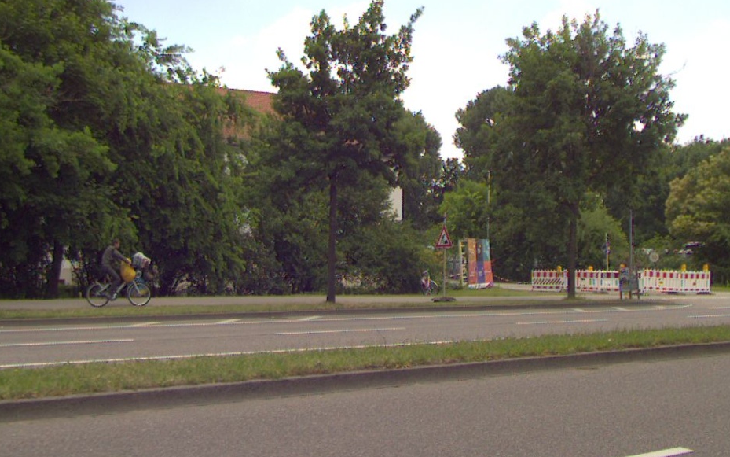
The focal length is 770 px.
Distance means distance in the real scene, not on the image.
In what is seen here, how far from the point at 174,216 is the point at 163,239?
1224 mm

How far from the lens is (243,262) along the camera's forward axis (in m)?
30.6

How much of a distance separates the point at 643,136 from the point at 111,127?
18.7m

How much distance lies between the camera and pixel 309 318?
16997 mm

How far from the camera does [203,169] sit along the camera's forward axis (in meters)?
26.3

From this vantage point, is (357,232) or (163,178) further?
(357,232)

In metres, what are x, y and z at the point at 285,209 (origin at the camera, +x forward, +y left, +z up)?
(32.32, 3.37, 0.76)

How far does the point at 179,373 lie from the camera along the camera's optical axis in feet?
23.2

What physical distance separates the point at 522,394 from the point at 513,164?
21.8m

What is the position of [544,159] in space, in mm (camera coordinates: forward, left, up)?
(30114, -6817, 2530)

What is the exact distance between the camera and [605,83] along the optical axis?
86.9ft

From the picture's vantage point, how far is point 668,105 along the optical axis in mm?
26096

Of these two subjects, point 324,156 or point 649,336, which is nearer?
point 649,336

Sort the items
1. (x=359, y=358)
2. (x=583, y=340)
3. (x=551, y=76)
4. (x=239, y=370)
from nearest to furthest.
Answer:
(x=239, y=370) < (x=359, y=358) < (x=583, y=340) < (x=551, y=76)

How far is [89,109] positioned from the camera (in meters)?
26.0

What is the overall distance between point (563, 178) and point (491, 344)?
1818 cm

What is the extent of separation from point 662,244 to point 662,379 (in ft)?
168

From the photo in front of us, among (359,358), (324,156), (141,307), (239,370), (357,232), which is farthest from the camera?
(357,232)

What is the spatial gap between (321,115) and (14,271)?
37.6ft

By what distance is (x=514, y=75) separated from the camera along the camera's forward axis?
26427mm

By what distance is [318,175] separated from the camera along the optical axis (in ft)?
71.8

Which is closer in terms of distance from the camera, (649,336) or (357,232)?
(649,336)

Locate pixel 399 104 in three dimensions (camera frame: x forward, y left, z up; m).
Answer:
(22.47, -0.97, 3.44)
